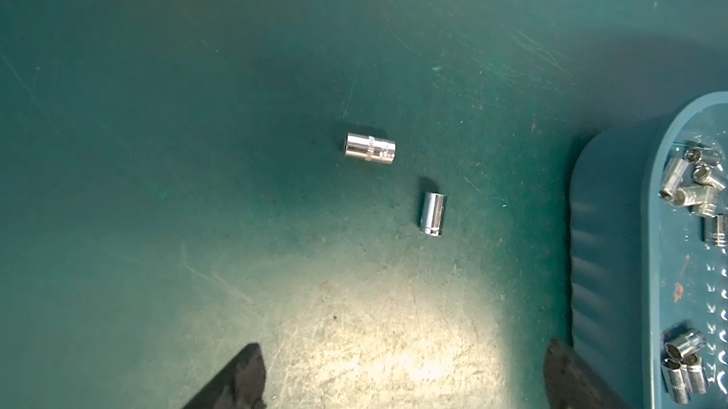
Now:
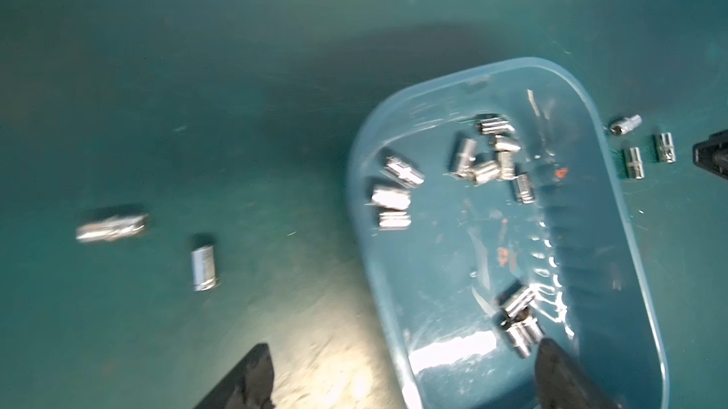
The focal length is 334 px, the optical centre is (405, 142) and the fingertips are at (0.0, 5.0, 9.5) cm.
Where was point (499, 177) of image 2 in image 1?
[698, 210]
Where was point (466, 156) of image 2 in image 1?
[676, 177]
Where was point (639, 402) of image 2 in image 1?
out of view
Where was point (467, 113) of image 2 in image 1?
[696, 135]
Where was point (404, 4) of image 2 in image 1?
[649, 8]
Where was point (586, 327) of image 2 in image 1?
out of view
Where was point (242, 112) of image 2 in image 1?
[490, 71]
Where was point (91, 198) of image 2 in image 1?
[350, 111]
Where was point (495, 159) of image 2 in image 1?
[698, 190]
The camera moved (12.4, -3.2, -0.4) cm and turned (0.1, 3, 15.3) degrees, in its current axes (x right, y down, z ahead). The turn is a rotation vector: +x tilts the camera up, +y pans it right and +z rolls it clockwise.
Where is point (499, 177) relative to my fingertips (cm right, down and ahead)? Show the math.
Match in image 1: (698, 210)
Lens distortion: small
Without the rotation = (698, 210) rotated by (-0.1, -3, -15.3) degrees = (676, 134)
Shift in x = 676 − 499 = 177 px
Pixels from centre = 676 − 405 = 271 px
Depth = (focal length × move right − pixels from centre × move ahead) / shift = (334 × 12.4 − 271 × (-0.4)) / 177 = (4141.6 − (-108.4)) / 177 = 4250 / 177 = 24.0 cm
Right of the camera ≈ 6.7 cm
Down from the camera ≈ 2.3 cm
Offset = (right, down, depth) − fingertips = (6.7, 2.3, 24.0) − (0.0, 5.0, 9.5) = (6.7, -2.7, 14.5) cm
Between the fingers? no
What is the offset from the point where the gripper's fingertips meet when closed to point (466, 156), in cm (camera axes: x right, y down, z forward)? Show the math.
Match in image 1: (676, 177)
Lens distortion: small
Without the rotation = (676, 177) rotated by (-0.1, -3, -15.3) degrees = (648, 109)
Shift in x = 648 − 466 = 182 px
Pixels from centre = 648 − 405 = 243 px
Depth = (focal length × move right − pixels from centre × move ahead) / shift = (334 × 12.4 − 243 × (-0.4)) / 182 = (4141.6 − (-97.2)) / 182 = 4238.8 / 182 = 23.3 cm
Right of the camera = (x − centre x) × depth / focal length = (466 − 405) × 23.3 / 334 = 4.3 cm
Down from the camera = (y − centre y) × depth / focal length = (156 − 142) × 23.3 / 334 = 1.0 cm
Offset = (right, down, depth) − fingertips = (4.3, 1.0, 23.3) − (0.0, 5.0, 9.5) = (4.3, -4.0, 13.8) cm
Between the fingers? no
